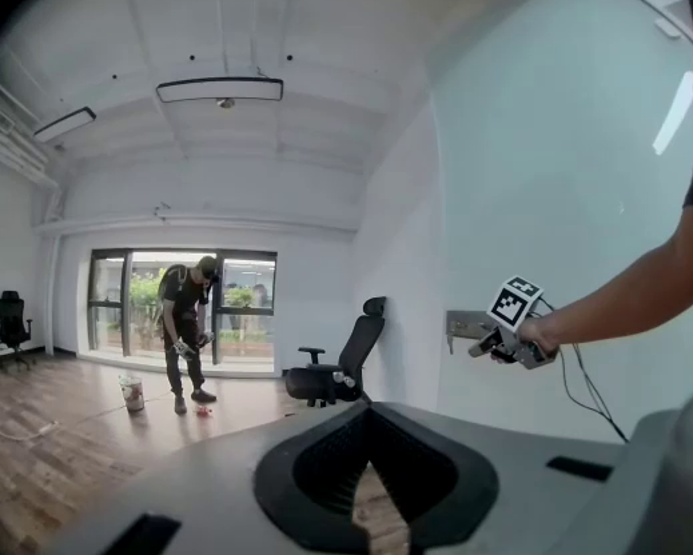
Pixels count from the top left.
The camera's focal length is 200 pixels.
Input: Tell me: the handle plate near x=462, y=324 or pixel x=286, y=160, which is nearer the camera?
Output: The handle plate near x=462, y=324.
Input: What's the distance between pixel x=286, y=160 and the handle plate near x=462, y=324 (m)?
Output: 3.30 metres.
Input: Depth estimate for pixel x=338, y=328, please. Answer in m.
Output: 2.91 metres.
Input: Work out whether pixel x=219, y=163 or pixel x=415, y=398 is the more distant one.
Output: Pixel x=219, y=163.
